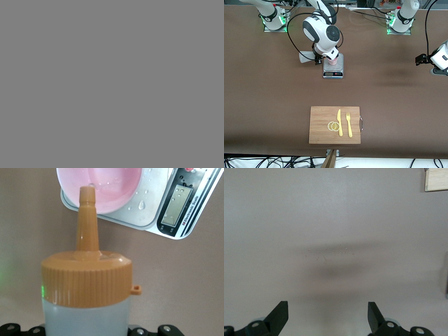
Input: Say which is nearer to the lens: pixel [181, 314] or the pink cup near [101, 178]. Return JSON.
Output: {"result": "pink cup near [101, 178]"}
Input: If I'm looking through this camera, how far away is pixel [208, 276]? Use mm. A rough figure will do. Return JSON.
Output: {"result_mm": 291}
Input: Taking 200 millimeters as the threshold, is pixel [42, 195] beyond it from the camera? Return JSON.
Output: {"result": true}
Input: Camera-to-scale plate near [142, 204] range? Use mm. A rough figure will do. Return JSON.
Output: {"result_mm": 228}
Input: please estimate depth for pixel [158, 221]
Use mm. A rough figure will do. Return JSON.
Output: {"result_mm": 249}
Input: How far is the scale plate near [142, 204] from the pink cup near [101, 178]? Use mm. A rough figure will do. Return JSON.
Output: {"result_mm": 64}
